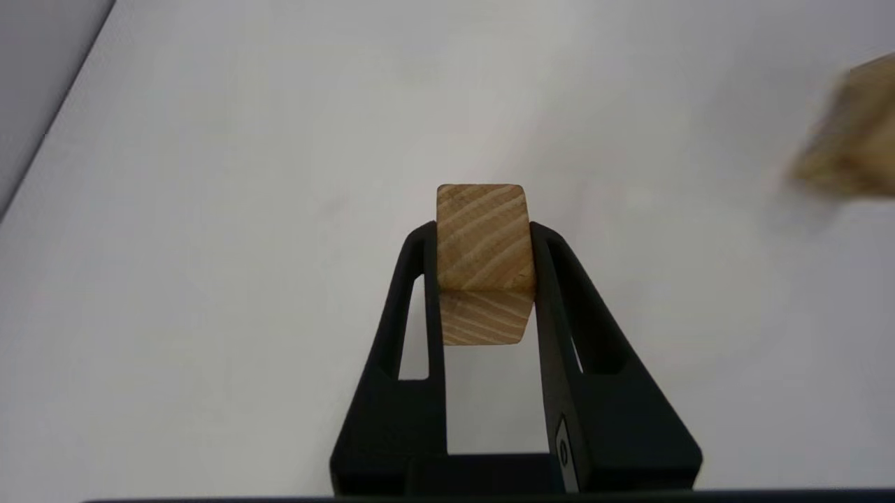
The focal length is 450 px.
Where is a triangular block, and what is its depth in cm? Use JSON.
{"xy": [484, 265], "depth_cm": 11.9}
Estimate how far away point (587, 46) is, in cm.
23.3
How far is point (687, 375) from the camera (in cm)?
24.3
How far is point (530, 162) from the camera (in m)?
0.237
